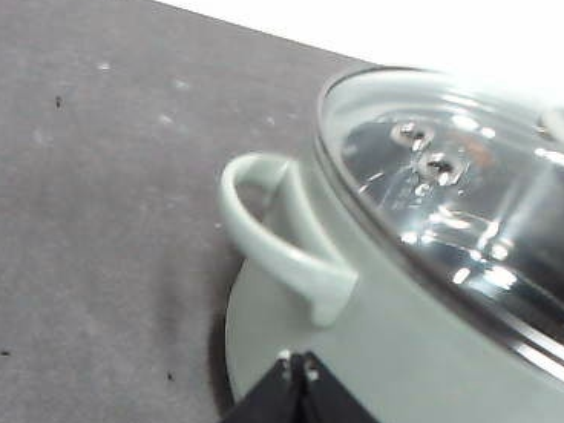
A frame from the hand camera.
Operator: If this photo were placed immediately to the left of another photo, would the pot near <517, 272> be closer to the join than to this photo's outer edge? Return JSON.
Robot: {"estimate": "yes"}
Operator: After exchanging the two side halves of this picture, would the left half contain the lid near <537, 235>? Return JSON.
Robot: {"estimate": "yes"}
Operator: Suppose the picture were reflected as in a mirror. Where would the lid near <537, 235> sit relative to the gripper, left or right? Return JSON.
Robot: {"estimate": "left"}
